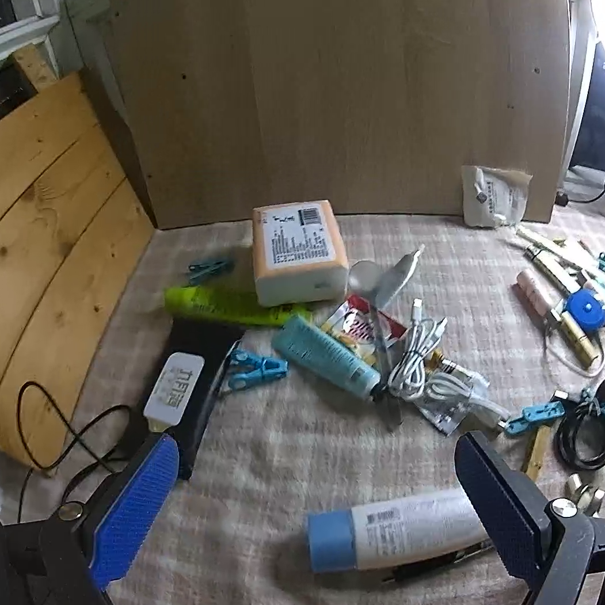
<question>Please work out how wide the orange-white box is. [cm] Number only.</question>
<answer>8.5</answer>
<question>Could you estimate how far the teal tube at pixel (328,357) is from the camera? [cm] Number only.</question>
<answer>28.8</answer>
<question>I'm trying to figure out if the green tube at pixel (230,305) or the blue cap is closer to the camera. Which?</question>
<answer>blue cap</answer>
<question>would the teal tube at pixel (328,357) be more than 7 centimetres across
(Y/N)</question>
<answer>N</answer>
<question>Tell me the distance between the wooden board at pixel (334,81) and the teal tube at pixel (328,357). [cm] Number only.</question>
<answer>29.5</answer>
<question>What distance separates the blue cap at pixel (332,541) from the green tube at pixel (230,305)? [cm] Number only.</question>
<answer>23.3</answer>
